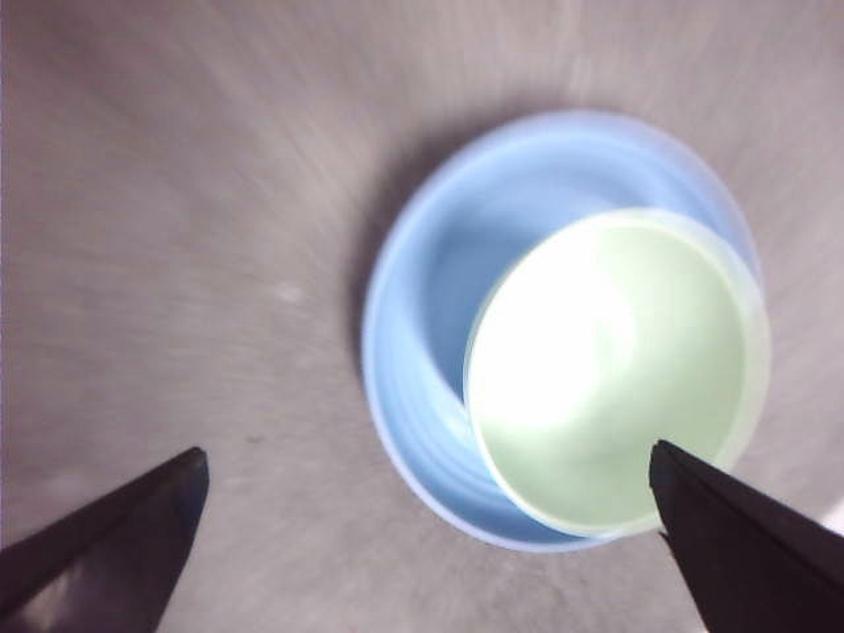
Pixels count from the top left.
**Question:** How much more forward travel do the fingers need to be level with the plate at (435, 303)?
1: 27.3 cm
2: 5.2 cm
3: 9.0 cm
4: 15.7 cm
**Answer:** 4

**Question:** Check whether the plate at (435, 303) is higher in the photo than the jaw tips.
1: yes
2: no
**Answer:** 1

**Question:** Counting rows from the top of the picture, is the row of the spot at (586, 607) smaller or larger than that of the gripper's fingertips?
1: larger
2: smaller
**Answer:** 1

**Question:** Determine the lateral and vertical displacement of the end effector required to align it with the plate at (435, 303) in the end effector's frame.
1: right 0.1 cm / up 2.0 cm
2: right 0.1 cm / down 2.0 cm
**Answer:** 2

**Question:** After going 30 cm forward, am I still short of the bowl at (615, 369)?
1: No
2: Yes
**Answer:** 1

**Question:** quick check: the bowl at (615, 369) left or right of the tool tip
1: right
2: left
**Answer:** 1

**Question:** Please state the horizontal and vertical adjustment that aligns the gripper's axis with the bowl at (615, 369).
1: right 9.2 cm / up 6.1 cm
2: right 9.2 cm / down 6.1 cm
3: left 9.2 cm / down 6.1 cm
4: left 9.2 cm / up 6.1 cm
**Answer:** 2

